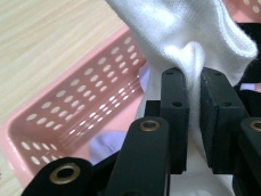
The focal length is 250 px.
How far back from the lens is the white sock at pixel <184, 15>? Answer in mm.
107 mm.

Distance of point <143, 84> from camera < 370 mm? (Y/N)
Y

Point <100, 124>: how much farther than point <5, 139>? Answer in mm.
Roughly 74 mm.

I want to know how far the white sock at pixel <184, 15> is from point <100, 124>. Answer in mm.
Straight line: 196 mm.

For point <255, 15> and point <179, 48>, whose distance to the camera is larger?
Point <255, 15>, by depth.

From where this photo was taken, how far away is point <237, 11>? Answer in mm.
It's 292 mm away.

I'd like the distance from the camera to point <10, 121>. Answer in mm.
Approximately 213 mm.

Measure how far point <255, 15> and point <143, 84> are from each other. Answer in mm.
Best guess: 161 mm.

